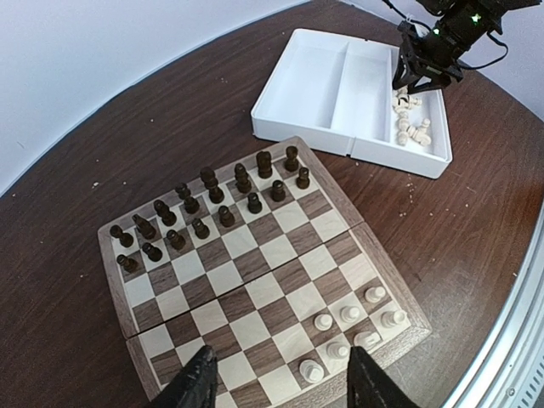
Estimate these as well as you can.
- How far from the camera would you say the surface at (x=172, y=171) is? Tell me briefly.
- Maybe 37.5 cm.
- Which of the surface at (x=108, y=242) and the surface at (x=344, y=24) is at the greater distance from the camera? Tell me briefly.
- It would be the surface at (x=344, y=24).
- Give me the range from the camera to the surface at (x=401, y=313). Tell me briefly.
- It's 25.7 cm away.
